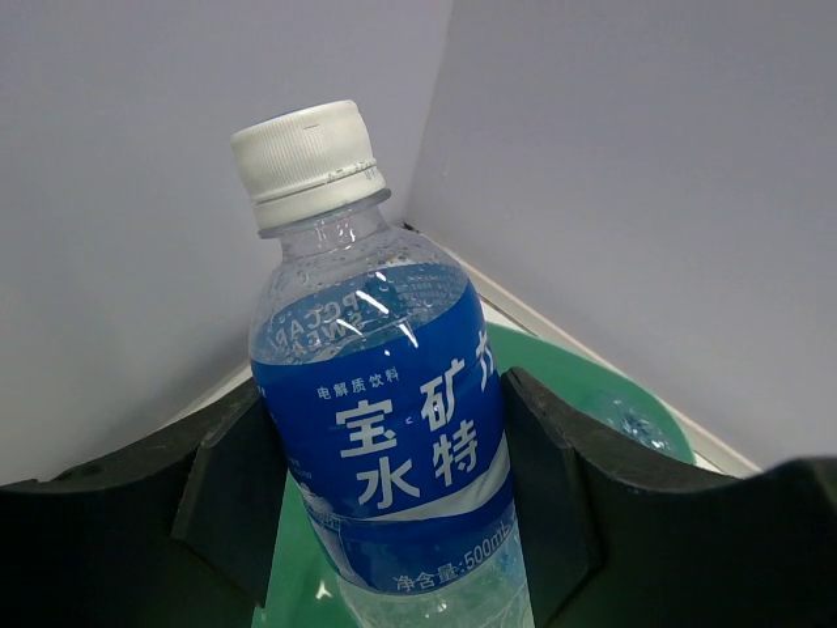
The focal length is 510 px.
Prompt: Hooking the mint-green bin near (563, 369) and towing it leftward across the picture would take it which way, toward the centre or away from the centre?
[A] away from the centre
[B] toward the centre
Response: B

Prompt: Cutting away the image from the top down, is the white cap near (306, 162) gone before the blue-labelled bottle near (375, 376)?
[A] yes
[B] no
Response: A

